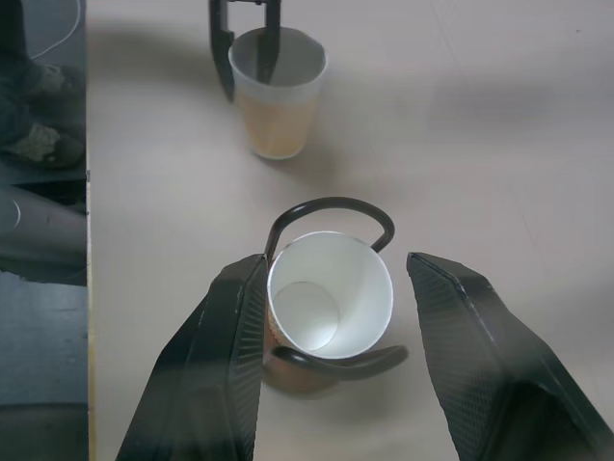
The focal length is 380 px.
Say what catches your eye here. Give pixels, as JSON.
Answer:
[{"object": "holder", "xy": [359, 366]}]

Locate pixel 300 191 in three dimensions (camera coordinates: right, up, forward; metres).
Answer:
(-0.006, 0.035, 0.339)

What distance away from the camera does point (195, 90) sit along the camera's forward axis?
1.177 ft

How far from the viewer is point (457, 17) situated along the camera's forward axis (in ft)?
1.57

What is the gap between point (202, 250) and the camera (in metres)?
0.31

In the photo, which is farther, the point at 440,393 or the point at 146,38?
the point at 146,38

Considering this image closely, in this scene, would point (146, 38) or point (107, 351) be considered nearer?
point (107, 351)

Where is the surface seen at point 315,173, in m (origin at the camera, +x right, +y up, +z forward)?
(0.008, 0.052, 0.348)

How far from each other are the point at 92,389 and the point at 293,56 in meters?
0.29

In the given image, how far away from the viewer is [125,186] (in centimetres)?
31.5

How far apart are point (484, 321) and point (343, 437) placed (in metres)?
0.24

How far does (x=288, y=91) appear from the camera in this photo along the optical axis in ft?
0.88

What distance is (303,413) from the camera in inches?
10.63

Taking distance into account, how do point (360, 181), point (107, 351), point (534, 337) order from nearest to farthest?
point (534, 337), point (107, 351), point (360, 181)

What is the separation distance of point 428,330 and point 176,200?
0.27 meters

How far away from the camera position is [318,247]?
9.62 inches

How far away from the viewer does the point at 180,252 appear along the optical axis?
0.992 feet
